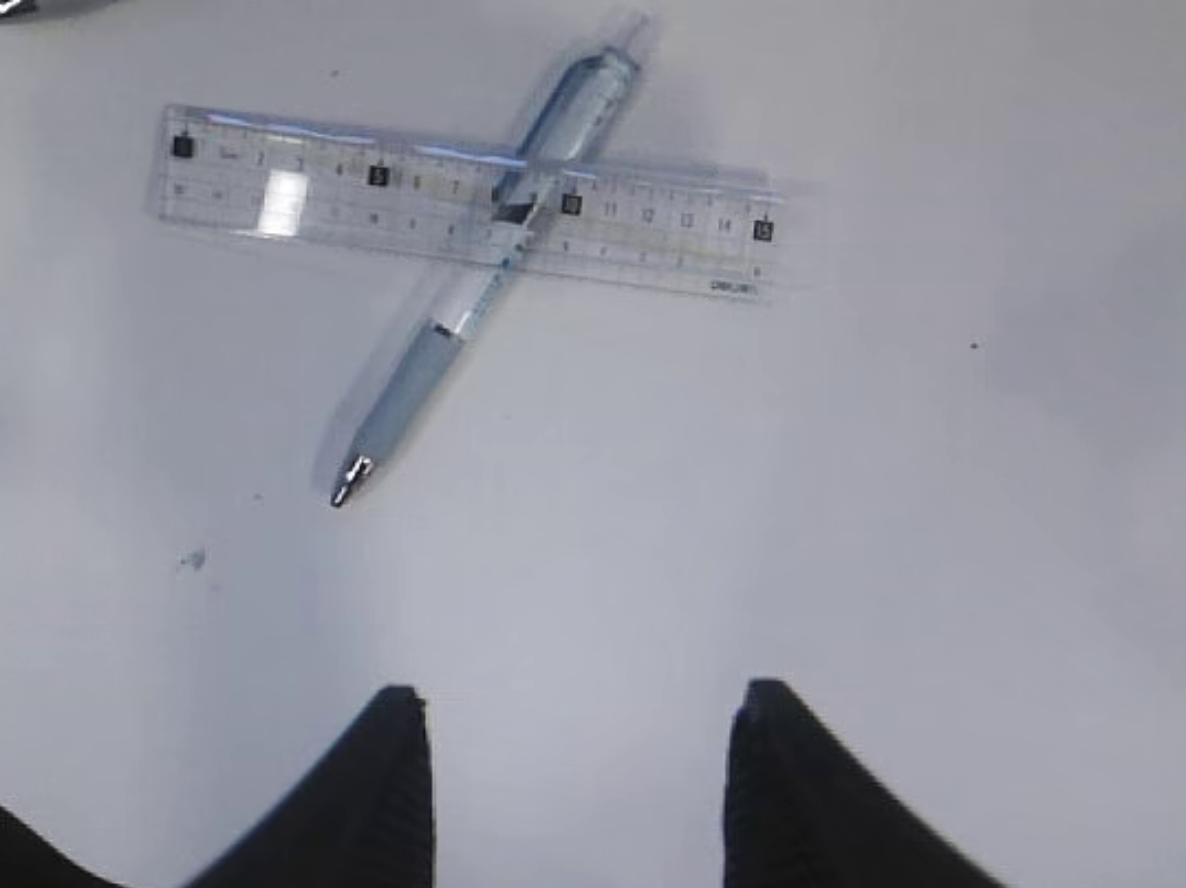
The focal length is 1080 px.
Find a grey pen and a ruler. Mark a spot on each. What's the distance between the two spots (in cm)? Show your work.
Grey pen: at (585, 104), depth: about 27.9 cm
Ruler: at (241, 175), depth: about 27.7 cm
Offset in the image plane: about 9.0 cm
Depth offset = 27.9 - 27.7 = 0.2 cm
Total distance = sqrt(offset in the image plane^2 + depth offset^2) = sqrt(9.0^2 + 0.2^2) = 9.0 cm
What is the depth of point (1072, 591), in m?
0.32
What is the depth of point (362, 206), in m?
0.28
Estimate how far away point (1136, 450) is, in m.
0.32
